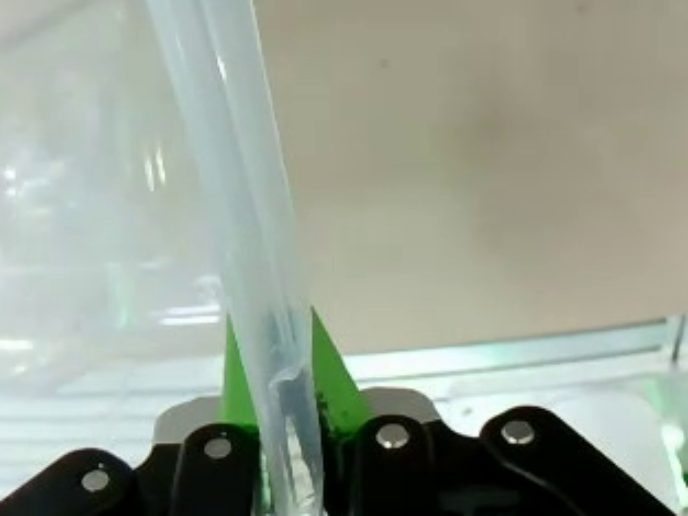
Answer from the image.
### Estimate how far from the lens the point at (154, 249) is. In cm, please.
37.1 cm.

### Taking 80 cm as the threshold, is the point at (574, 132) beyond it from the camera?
No.

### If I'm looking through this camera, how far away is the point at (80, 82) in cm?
31.8 cm.

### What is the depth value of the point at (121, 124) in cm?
33.0 cm.

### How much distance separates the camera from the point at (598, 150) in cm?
35.0 cm.

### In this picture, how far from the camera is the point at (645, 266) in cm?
39.1 cm.

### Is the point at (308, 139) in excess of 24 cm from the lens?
Yes.

